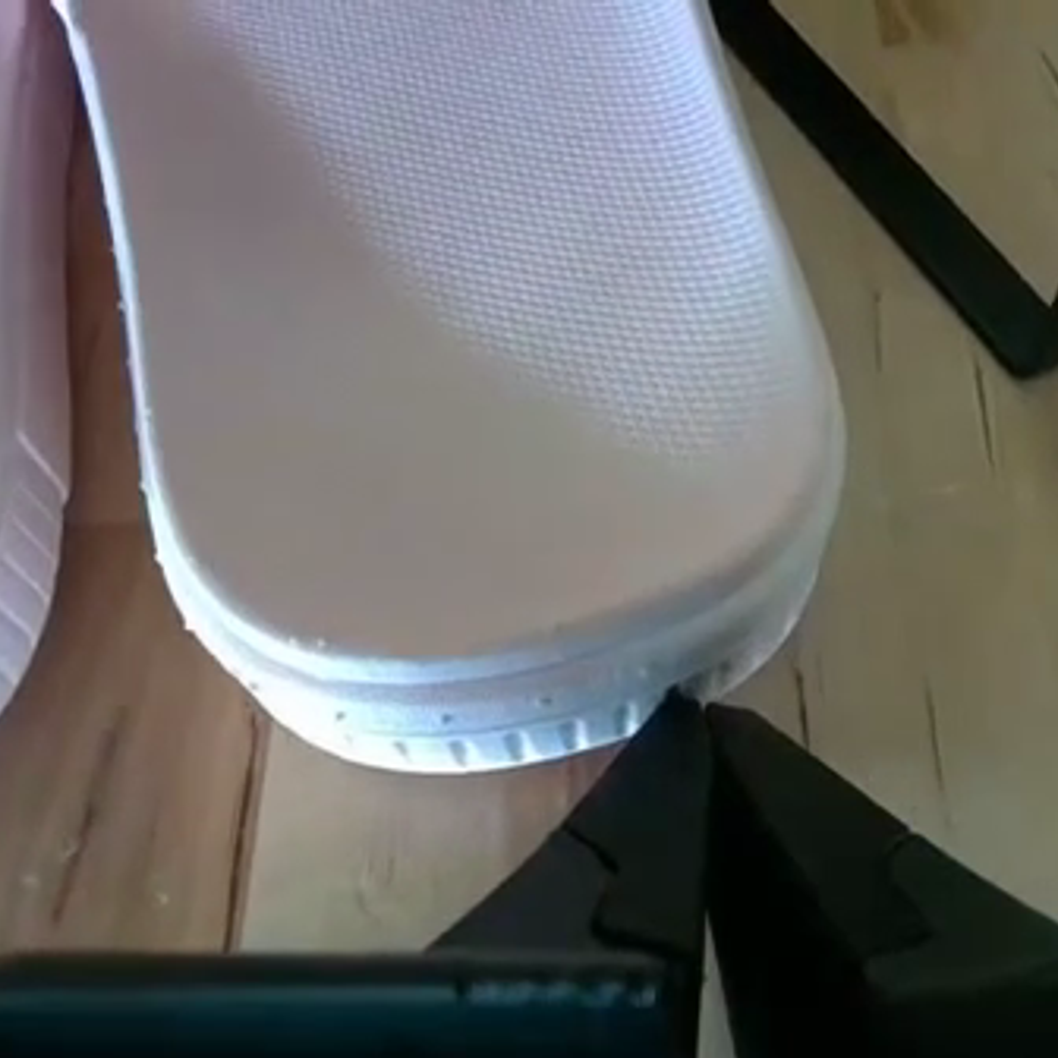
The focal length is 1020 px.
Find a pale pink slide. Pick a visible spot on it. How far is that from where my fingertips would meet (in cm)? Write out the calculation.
Where the fingertips would meet: pixel (719, 754), depth ≈ 11.0 cm
Pale pink slide: pixel (461, 376), depth ≈ 12.6 cm
Ahead = object depth - fingertip depth = 12.6 - 11.0 = 1.6 cm
Right of the fingertips ≈ -3.0 cm
Down from the fingertips ≈ -4.4 cm
Straight-line distance = sqrt(ahead^2 + right^2 + down^2) = sqrt(1.6^2 + (-3.0)^2 + (-4.4)^2) = 5.6 cm
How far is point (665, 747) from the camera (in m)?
0.091
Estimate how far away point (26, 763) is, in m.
0.125
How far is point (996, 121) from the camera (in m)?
0.172
